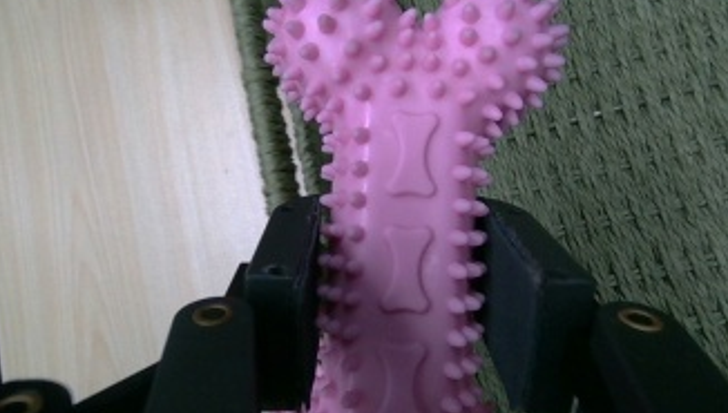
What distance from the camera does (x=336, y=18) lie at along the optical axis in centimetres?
7.9

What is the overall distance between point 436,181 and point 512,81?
20mm

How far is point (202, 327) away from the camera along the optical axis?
6.1cm

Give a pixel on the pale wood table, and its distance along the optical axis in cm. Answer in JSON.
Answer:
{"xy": [99, 132], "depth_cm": 29.4}

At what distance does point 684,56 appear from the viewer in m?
0.23

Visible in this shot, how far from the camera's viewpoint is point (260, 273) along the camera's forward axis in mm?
67

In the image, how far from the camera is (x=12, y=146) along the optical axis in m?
0.30

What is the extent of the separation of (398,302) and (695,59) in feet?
0.77

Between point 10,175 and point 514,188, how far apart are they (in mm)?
308

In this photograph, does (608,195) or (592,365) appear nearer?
(592,365)

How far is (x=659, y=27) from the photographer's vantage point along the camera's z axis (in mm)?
237

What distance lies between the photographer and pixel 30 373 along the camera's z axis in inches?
11.08

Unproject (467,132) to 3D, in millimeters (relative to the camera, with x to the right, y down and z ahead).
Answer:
(16, -12, 77)

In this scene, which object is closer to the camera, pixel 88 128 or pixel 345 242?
pixel 345 242

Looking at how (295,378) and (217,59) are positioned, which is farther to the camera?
(217,59)

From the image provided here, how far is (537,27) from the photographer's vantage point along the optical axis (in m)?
0.08

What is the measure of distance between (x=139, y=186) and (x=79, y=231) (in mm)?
48

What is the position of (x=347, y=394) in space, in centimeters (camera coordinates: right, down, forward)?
(-0.3, 2.9, 7.4)
